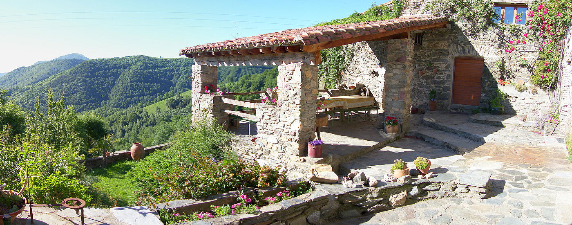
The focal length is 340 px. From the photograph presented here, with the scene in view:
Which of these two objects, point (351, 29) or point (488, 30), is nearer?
point (351, 29)

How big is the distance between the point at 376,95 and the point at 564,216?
27.5 ft

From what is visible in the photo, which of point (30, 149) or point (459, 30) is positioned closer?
point (30, 149)

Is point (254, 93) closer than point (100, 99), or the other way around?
point (254, 93)

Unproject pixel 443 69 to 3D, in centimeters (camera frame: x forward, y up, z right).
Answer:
(1151, 144, 534)

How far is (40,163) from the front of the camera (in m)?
4.41

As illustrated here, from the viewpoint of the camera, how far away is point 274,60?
7.02 metres

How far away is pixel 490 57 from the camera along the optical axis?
10750 millimetres

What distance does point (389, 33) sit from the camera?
7875 mm

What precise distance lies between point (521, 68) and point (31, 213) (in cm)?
1210

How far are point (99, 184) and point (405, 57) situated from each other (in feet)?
31.2

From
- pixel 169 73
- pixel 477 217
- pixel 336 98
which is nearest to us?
pixel 477 217

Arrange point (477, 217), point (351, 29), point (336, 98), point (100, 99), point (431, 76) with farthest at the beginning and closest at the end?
1. point (100, 99)
2. point (431, 76)
3. point (336, 98)
4. point (351, 29)
5. point (477, 217)

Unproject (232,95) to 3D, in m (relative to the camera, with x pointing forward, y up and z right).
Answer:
(9.64, 0.48, -1.51)

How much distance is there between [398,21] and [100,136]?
14465 mm

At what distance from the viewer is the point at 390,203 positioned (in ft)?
17.3

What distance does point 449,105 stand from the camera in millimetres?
11695

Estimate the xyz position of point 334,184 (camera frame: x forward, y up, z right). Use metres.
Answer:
(5.48, -1.15, 0.78)

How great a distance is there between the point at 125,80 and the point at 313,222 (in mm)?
53022

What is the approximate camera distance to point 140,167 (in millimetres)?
7988

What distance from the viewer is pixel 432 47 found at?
38.0 feet

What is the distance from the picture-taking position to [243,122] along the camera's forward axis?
11.2 m

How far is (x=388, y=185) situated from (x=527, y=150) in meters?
3.96
